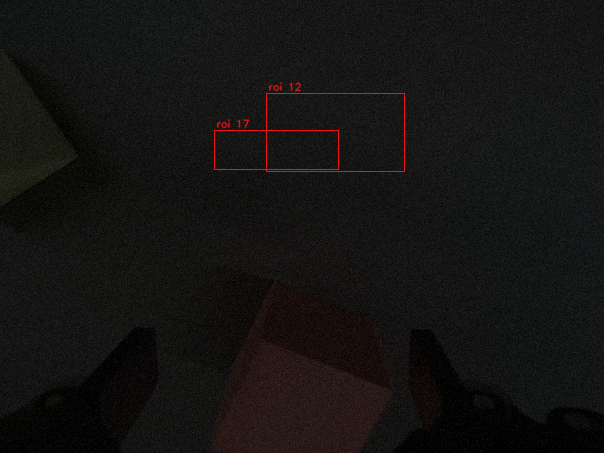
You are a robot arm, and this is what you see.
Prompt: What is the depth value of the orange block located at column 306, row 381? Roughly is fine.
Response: 18cm

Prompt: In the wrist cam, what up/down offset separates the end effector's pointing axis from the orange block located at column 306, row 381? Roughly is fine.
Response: down: 2cm

